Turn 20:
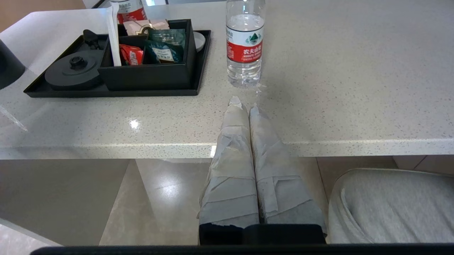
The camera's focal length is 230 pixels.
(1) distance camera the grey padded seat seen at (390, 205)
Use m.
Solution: 0.448 metres.
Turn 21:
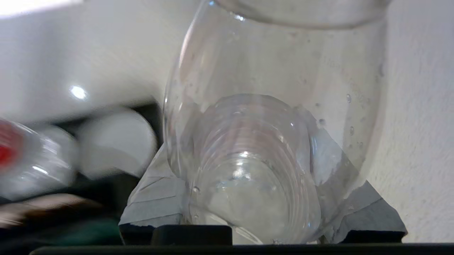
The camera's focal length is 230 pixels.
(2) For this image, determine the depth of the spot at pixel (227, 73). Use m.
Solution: 0.316 metres.
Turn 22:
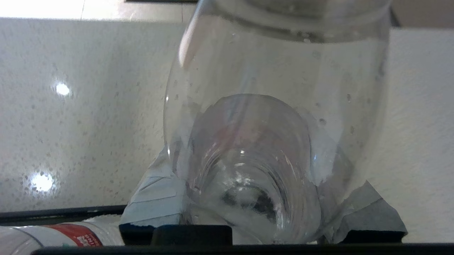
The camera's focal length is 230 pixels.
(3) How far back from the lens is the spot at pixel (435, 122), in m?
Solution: 0.274 metres.
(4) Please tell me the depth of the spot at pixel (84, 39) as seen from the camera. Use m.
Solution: 0.256 metres.
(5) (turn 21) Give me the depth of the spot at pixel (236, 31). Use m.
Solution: 0.339 metres.
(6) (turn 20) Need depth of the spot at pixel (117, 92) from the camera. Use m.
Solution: 0.418 metres.
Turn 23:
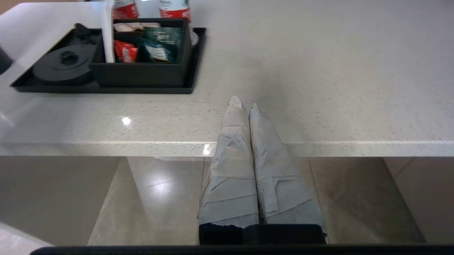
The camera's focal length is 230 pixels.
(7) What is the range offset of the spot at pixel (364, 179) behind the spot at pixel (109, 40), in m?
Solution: 0.883 metres.
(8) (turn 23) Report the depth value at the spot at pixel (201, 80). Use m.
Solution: 0.428 metres.
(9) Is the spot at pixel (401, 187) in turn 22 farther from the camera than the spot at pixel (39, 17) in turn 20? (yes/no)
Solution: No.
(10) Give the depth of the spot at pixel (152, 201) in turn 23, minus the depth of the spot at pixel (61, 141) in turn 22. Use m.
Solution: 1.031 metres.
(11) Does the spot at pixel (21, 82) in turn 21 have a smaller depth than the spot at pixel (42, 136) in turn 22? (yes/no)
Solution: No.
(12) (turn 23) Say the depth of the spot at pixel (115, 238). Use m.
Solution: 1.137 metres.
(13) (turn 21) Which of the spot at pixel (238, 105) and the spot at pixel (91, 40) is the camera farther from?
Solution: The spot at pixel (91, 40).
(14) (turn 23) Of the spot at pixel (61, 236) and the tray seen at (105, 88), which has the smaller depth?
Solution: The tray seen at (105, 88).
